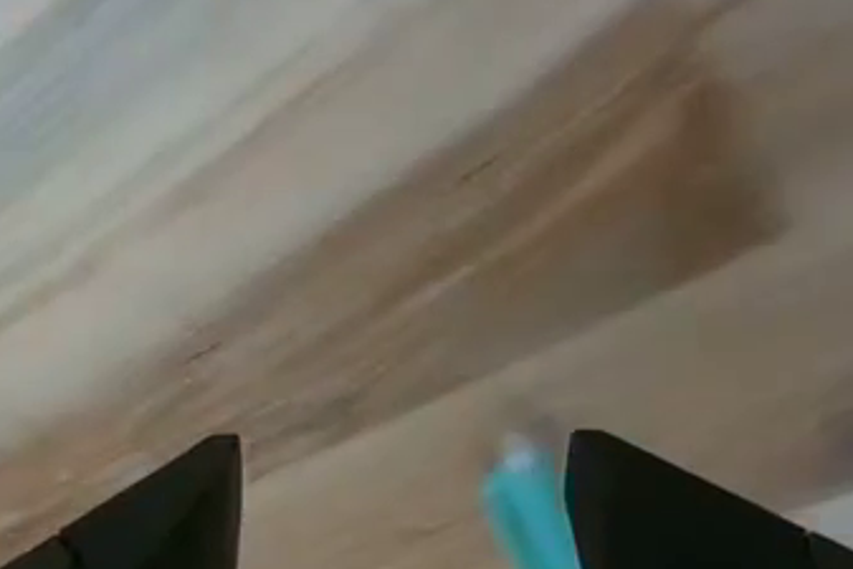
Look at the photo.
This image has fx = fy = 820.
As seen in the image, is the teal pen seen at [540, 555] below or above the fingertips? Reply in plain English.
The teal pen seen at [540, 555] appears below the fingertips in the image.

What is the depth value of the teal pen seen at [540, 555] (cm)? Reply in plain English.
The estimated depth of the teal pen seen at [540, 555] from the camera is 14.4 centimetres.

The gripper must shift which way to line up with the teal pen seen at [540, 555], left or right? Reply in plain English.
In the photo, the teal pen seen at [540, 555] is found to the right of the gripper.

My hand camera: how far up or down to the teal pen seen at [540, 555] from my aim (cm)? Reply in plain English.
In the wrist view, the vertical jog that puts the tool tip in line with the teal pen seen at [540, 555] is 3.1 centimetres down.

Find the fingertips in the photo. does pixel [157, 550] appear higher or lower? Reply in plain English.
In the photo, pixel [157, 550] appears lower than the fingertips.

